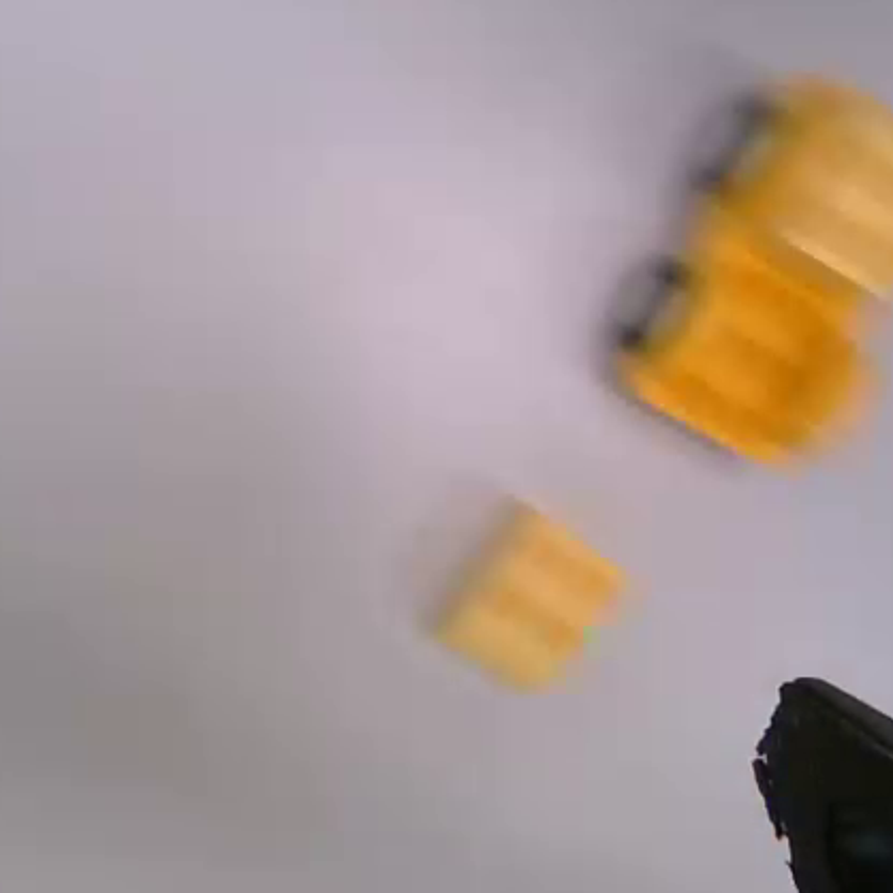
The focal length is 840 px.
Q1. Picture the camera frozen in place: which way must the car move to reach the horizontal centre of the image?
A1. left

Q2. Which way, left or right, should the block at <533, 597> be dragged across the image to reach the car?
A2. right

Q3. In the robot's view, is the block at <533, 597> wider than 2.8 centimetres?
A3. Yes.

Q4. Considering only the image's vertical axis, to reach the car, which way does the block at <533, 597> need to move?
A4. up

